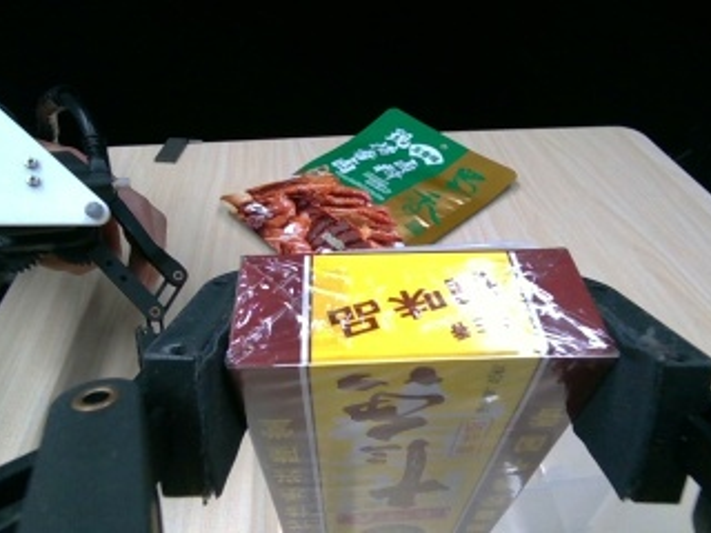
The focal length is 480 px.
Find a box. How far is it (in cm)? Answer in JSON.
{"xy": [418, 360], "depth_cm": 7.0}
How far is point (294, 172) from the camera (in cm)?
46.6
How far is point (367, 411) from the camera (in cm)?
7.9
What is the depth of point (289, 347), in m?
0.071
